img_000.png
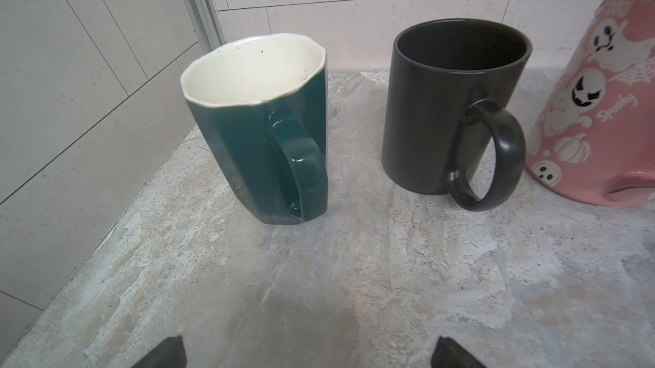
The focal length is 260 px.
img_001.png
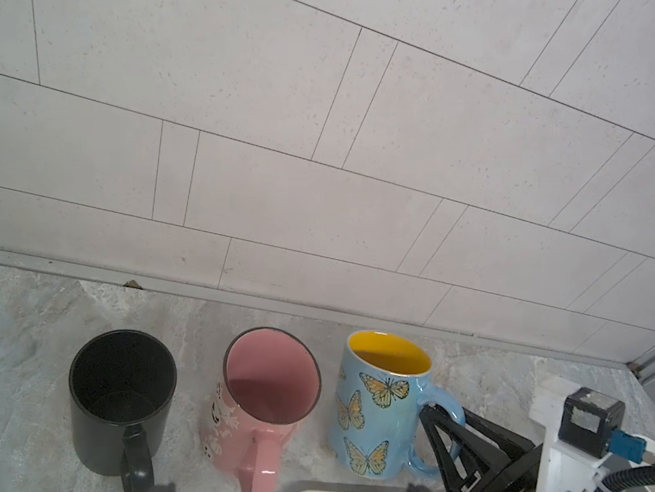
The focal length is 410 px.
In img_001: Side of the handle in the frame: left.
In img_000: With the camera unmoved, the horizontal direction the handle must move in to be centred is left.
